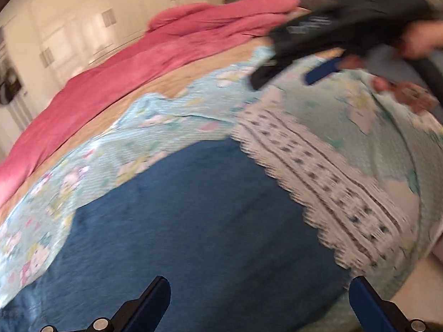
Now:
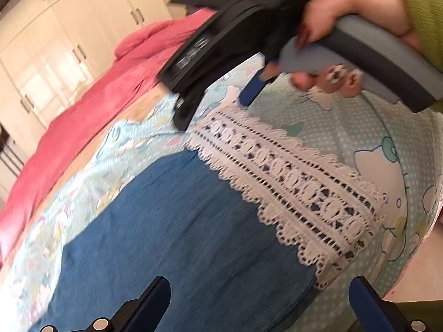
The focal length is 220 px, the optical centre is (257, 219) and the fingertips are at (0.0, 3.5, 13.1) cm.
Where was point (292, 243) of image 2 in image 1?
[333, 247]
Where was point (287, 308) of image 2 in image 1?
[324, 302]
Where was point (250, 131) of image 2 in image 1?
[298, 137]
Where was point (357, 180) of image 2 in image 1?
[392, 205]
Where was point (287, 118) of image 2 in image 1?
[331, 134]
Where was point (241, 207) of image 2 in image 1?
[289, 207]
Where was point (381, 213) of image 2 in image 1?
[403, 235]
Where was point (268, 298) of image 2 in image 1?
[307, 291]
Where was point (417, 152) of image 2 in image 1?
[433, 187]
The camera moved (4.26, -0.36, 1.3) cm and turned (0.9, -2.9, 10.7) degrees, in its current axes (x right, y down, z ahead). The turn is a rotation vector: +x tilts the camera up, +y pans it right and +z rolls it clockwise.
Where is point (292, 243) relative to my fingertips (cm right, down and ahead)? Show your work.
Same point in image 1: (333, 247)
Lens distortion: small
Without the rotation = (333, 247) rotated by (-0.9, 2.9, -10.7) degrees = (350, 235)
Disparity in x = 350 − 292 = 58 px
Pixels from centre = 350 − 257 = 93 px
Depth = (focal length × move right − pixels from centre × move ahead) ÷ disparity = (220 × 4.26 − 93 × 1.3) ÷ 58 = (937.2 − 120.9) ÷ 58 = 816.3 ÷ 58 = 14.1 cm
Right of the camera = (x − centre x) × depth ÷ focal length = (292 − 257) × 14.1 ÷ 220 = 2.2 cm
Down from the camera = (y − centre y) × depth ÷ focal length = (243 − 219) × 14.1 ÷ 220 = 1.5 cm
Offset = (right, down, depth) − fingertips = (2.2, 1.5, 14.1) − (0.0, 3.5, 13.1) = (2.2, -2.0, 1.0) cm
Between the fingers? maybe
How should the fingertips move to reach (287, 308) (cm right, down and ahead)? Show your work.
Same point in image 1: (324, 302)
Lens distortion: too large to triangulate
Depth by eye ≈ 11.4 cm
Right of the camera ≈ 1.6 cm
Down from the camera ≈ 4.9 cm
Offset = (right, down, depth) − fingertips = (1.6, 4.9, 11.4) − (0.0, 3.5, 13.1) = (1.6, 1.4, -1.7) cm
Between the fingers? yes
